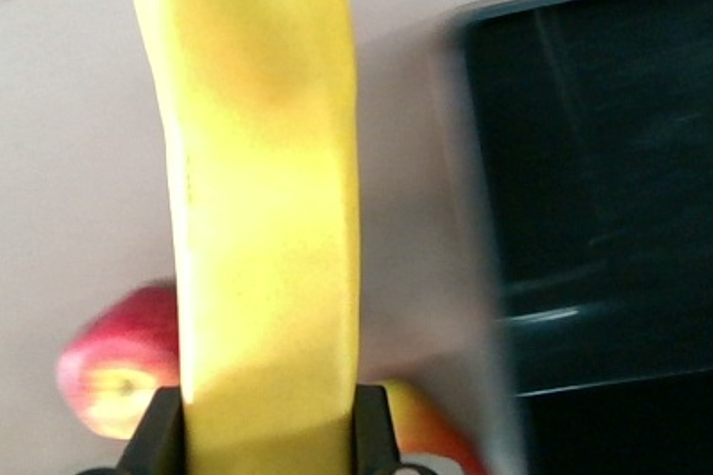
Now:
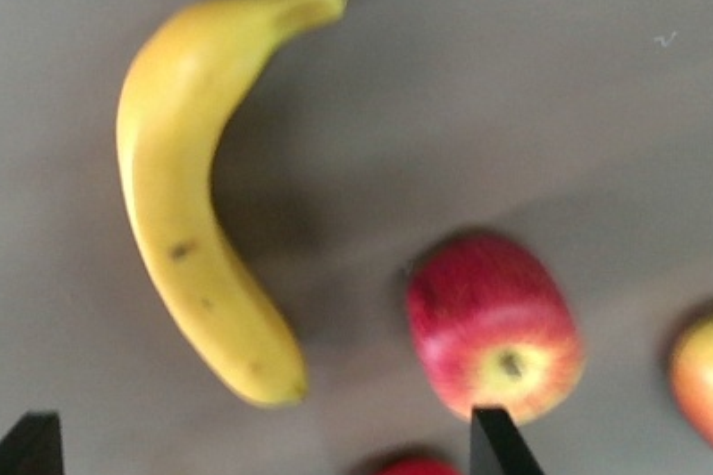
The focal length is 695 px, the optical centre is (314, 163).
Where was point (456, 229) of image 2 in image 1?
[141, 280]
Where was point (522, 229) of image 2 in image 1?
hidden
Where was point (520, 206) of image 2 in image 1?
hidden
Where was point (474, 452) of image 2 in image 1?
on the gripper
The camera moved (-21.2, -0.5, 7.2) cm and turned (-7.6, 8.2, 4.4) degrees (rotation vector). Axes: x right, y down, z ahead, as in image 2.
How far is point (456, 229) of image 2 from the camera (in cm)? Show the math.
Match in image 1: (141, 280)
Lens distortion: small
Without the rotation = (141, 280) rotated by (7.6, -8.2, -4.4) degrees = (41, 207)
Shift in x = 41 - 456 = -415 px
Pixels from centre = 41 - 314 = -273 px
Depth = (focal length × move right - pixels from centre × move ahead) / shift = (695 × (-21.2) - (-273) × 7.2) / (-415) = (-14734 - (-1965.6)) / (-415) = -12768.4 / (-415) = 30.8 cm
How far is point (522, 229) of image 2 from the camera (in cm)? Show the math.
Match in image 1: hidden, so can't triangulate
Depth ≈ 31.0 cm
